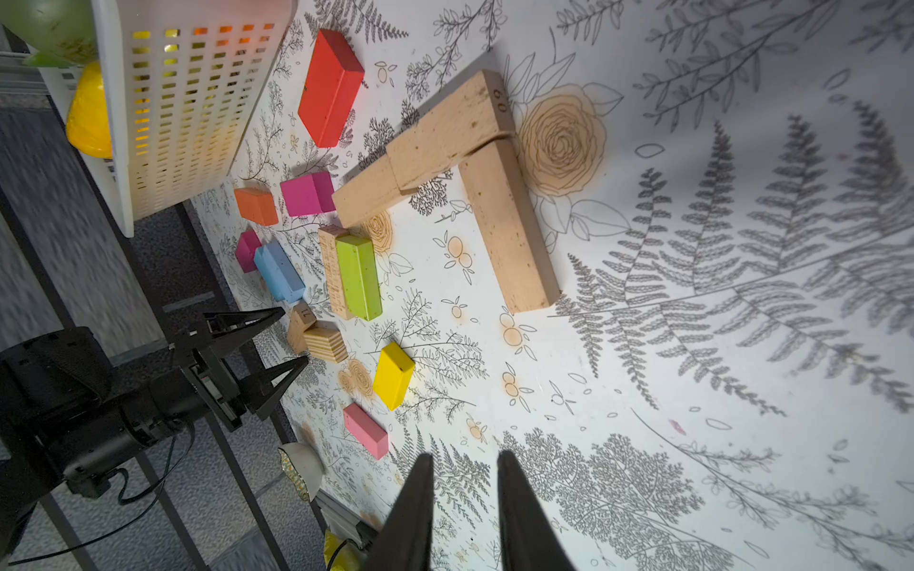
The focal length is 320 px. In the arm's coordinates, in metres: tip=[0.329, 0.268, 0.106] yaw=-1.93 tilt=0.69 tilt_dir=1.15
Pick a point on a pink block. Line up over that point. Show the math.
Pink block: pixel (363, 427)
Going straight down, the gripper lands at: (583, 331)
Gap right in the picture ≈ -0.205 m
Gap up in the picture ≈ -0.187 m
Picture right, in the arm's axes = (cos(yaw), sin(yaw)) = (cos(-1.93), sin(-1.93)) = (-0.352, -0.936)
Picture up, in the arm's axes = (-sin(yaw), cos(yaw)) = (0.936, -0.352)
Move = gap right × picture right + gap up × picture up = -0.205 × (-0.352, -0.936) + (-0.187) × (0.936, -0.352) = (-0.103, 0.258) m
Target = tip + move = (0.329, 0.268) + (-0.103, 0.258) = (0.226, 0.526) m
Length of the move = √((-0.103)² + 0.258²) = 0.278 m
Lined up to begin with (within 0.02 m)? 0.278 ≥ 0.02, so no
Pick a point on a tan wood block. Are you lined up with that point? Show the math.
Tan wood block: pixel (490, 171)
Going straight down, the gripper lands at: (583, 331)
Gap right in the picture ≈ -0.048 m
Gap up in the picture ≈ 0.069 m
Picture right, in the arm's axes = (cos(yaw), sin(yaw)) = (cos(-1.93), sin(-1.93)) = (-0.352, -0.936)
Picture up, in the arm's axes = (-sin(yaw), cos(yaw)) = (0.936, -0.352)
Move = gap right × picture right + gap up × picture up = -0.048 × (-0.352, -0.936) + 0.069 × (0.936, -0.352) = (0.081, 0.021) m
Target = tip + move = (0.329, 0.268) + (0.081, 0.021) = (0.410, 0.289) m
Length of the move = √(0.081² + 0.021²) = 0.084 m
Lined up (within 0.02 m)? 0.084 ≥ 0.02, so no
